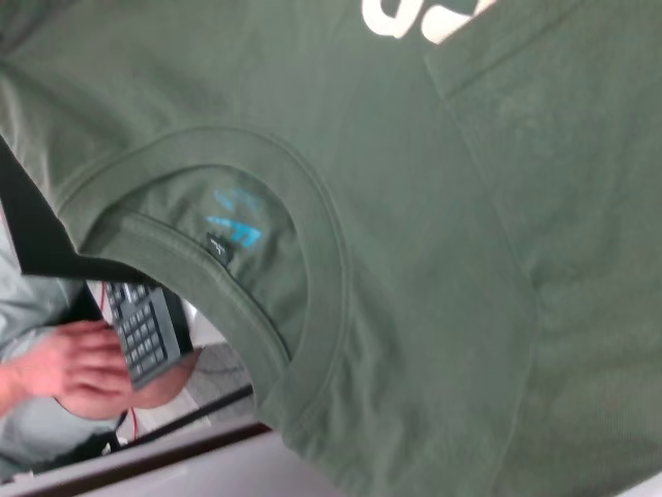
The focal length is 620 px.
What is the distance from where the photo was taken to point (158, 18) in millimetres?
386

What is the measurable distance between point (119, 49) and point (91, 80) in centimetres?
4.0

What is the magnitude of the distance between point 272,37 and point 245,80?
0.031 metres

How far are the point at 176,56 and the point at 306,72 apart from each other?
10.9cm

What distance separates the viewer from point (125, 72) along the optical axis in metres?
0.412

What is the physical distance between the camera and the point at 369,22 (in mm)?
281

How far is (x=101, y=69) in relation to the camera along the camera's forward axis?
0.431 m

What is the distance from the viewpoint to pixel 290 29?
310 millimetres

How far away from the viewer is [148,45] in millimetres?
395

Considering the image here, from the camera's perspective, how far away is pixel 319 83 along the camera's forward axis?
0.306 meters

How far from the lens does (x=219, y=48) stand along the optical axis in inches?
13.85

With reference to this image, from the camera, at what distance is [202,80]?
0.365m

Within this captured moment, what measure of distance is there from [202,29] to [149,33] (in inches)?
2.07

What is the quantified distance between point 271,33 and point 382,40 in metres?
0.069

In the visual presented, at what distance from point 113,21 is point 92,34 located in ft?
0.090

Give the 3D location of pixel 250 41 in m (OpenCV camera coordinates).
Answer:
(-0.046, -0.110, 0.334)

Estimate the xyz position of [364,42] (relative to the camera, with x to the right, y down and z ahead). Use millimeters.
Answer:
(12, -94, 285)

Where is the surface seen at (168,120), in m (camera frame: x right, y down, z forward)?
(-0.103, -0.079, 0.384)
